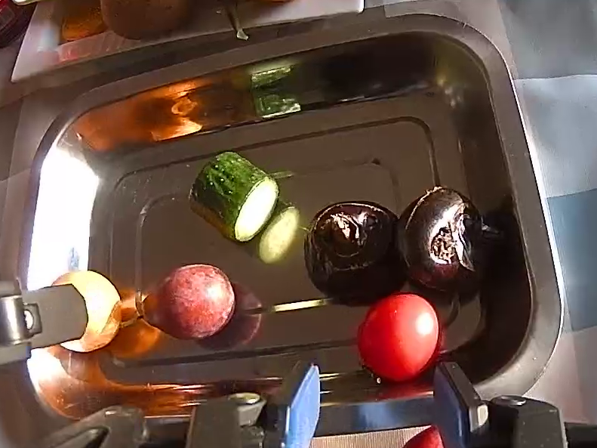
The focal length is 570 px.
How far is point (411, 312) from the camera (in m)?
0.21
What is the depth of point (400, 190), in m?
0.27
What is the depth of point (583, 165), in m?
0.25
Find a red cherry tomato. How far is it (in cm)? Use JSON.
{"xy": [398, 335], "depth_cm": 21.0}
